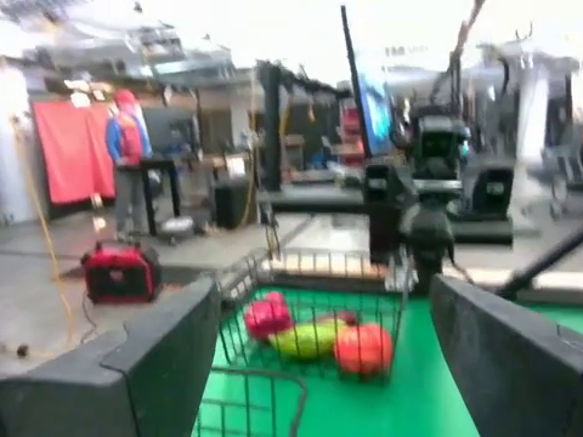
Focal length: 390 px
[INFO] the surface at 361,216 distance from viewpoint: 117 cm
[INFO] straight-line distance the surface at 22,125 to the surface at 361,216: 533 cm
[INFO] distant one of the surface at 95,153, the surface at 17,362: the surface at 95,153
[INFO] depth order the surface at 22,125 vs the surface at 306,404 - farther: the surface at 22,125
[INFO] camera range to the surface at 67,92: 507 cm
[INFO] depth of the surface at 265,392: 51 cm
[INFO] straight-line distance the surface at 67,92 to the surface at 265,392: 569 cm
